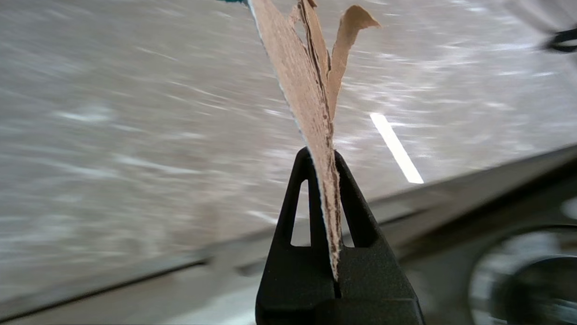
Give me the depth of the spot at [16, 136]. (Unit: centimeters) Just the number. 25.0
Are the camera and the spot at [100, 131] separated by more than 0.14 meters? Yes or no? yes
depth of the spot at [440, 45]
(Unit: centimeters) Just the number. 57.2
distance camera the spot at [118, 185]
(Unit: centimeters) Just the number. 25.2
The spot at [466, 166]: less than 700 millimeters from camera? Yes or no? yes
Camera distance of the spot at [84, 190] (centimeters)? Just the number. 24.2
